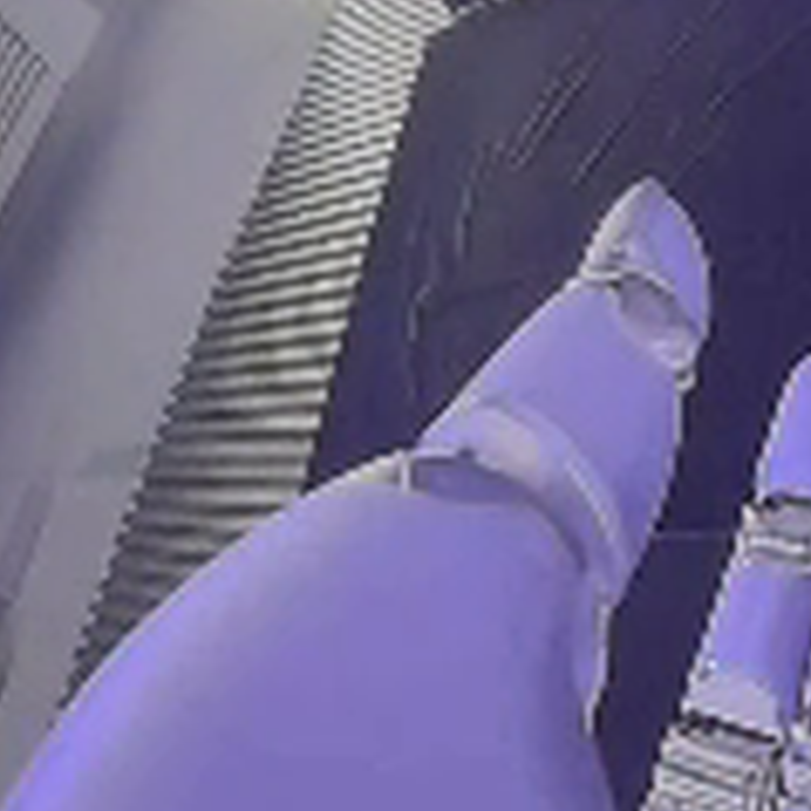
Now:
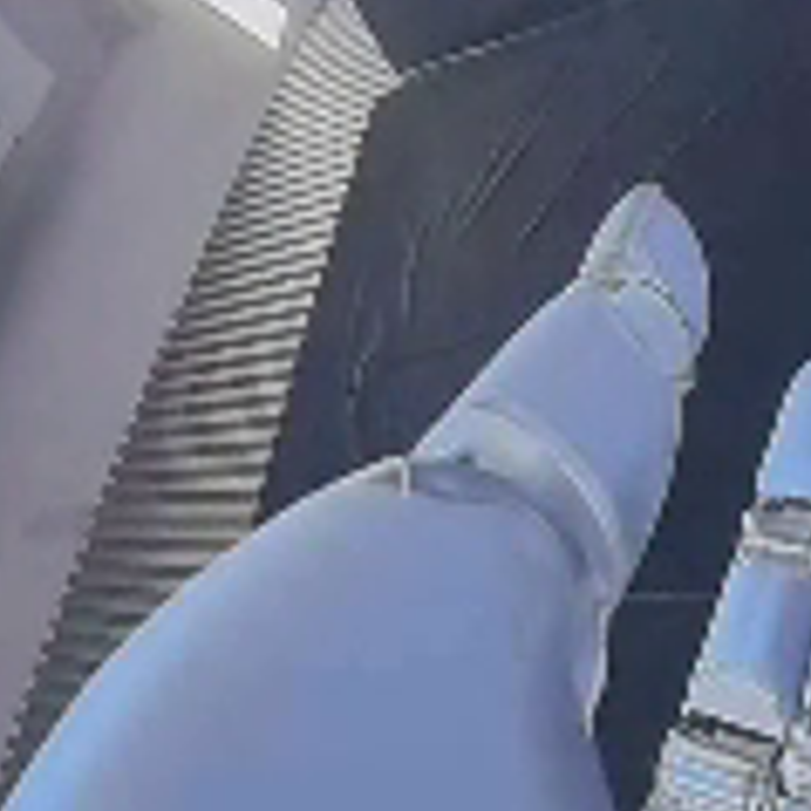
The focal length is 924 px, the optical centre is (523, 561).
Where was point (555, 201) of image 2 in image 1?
[612, 139]
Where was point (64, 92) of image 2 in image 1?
[114, 32]
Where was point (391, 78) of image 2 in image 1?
[444, 17]
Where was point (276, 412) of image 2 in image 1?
[331, 351]
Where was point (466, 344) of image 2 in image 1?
[526, 281]
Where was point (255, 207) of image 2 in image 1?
[309, 147]
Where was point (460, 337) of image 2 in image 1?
[519, 274]
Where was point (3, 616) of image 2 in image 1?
[59, 555]
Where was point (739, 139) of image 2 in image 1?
[801, 76]
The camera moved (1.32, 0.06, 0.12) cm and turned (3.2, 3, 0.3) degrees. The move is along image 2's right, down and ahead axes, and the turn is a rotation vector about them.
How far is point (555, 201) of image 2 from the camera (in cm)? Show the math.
Match in image 1: (612, 139)
Lens distortion: too large to triangulate
Depth: about 117.6 cm
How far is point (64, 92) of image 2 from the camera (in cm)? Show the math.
Match in image 1: (114, 32)
Lens distortion: too large to triangulate
Depth: about 195.6 cm
